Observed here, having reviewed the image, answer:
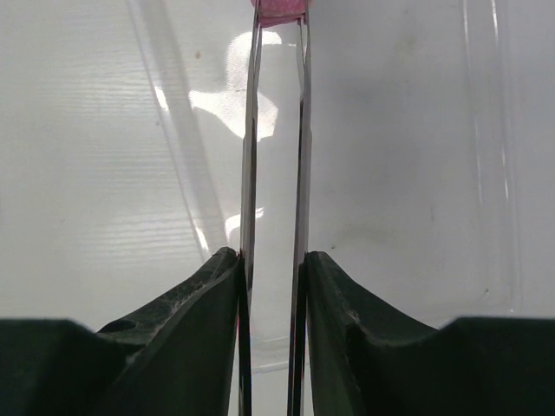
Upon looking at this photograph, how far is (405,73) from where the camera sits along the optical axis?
0.27 metres

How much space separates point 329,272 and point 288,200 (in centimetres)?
19.0

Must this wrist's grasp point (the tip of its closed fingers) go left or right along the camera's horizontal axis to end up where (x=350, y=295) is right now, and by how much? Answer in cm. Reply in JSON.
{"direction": "right", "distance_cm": 2.0}

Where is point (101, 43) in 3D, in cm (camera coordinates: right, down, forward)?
(-12.7, -11.8, 26.6)

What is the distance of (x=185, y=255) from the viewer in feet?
1.03

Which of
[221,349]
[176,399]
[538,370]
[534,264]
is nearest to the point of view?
[538,370]

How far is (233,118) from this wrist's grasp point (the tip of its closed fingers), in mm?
159

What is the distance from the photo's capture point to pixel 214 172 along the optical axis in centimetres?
29.3

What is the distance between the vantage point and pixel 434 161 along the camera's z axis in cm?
28.7

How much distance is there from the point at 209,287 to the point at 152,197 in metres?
0.22

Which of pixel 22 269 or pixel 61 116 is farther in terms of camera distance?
pixel 22 269

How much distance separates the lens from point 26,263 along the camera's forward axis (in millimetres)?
318

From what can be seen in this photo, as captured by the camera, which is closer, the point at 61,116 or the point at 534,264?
the point at 61,116

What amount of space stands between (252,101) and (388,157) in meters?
0.11

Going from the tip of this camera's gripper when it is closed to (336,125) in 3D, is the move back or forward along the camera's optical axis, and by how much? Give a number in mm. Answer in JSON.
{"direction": "forward", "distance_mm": 131}

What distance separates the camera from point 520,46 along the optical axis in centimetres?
26.2

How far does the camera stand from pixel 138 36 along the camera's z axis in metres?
0.27

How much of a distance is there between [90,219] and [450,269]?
0.990 feet

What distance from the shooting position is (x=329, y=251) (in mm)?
310

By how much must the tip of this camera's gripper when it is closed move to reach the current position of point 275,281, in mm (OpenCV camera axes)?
(0, 45, 169)

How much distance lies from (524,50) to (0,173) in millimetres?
407

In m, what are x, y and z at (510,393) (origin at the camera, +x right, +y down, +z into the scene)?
(0.018, 0.015, 0.029)

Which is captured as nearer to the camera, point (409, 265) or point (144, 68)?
point (144, 68)

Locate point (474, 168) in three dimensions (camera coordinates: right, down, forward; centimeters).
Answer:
(15.3, -3.1, 28.8)

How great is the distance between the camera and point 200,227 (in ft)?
1.00

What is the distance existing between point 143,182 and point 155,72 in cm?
8.4

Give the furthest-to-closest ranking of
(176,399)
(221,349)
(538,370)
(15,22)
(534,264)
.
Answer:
1. (534,264)
2. (15,22)
3. (221,349)
4. (176,399)
5. (538,370)
